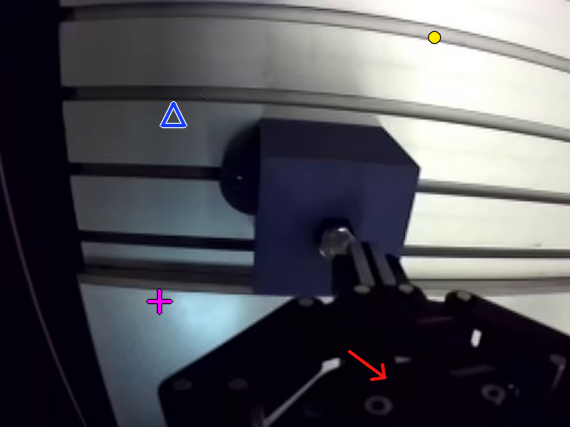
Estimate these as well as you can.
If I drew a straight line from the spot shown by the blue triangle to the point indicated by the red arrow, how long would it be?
8.1 inches

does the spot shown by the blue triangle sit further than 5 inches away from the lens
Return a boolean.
True

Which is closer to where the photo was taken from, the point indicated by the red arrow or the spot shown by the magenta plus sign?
The point indicated by the red arrow

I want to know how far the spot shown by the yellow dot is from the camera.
9.5 inches

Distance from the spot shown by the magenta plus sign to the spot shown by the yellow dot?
9.9 inches

